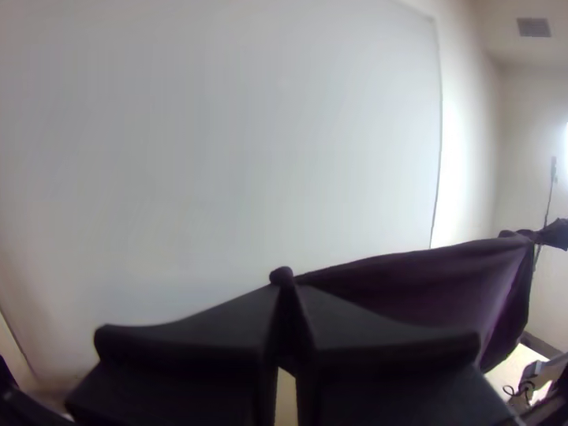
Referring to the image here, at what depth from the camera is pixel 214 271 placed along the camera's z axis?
0.761m

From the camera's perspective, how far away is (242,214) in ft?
2.494

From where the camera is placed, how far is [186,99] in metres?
0.621

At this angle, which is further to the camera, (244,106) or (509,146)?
(509,146)

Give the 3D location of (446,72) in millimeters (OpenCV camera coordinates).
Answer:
(715, -625, 932)

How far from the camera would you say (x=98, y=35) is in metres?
0.459

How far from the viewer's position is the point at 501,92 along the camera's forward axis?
3.800ft

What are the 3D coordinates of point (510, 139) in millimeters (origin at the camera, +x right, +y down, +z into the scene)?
(1489, -497, 1285)

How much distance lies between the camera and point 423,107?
0.920 m

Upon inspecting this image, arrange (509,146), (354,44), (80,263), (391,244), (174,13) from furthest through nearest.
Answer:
(509,146) → (391,244) → (354,44) → (80,263) → (174,13)

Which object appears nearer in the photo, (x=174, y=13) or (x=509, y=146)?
(x=174, y=13)

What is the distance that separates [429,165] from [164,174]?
38.66 inches

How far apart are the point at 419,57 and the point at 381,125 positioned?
381 millimetres

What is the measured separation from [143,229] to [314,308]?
0.703 m

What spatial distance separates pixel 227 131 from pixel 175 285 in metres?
0.455

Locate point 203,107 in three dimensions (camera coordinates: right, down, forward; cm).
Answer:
(-20.6, -27.2, 64.5)

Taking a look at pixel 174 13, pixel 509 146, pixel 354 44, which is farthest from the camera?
pixel 509 146

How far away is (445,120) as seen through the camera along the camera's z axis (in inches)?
38.80

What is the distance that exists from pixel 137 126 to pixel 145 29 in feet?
0.867

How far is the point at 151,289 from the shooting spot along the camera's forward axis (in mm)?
694

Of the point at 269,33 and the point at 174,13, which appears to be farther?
the point at 269,33

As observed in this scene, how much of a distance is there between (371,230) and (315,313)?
953 millimetres

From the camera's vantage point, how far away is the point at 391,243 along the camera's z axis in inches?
40.09
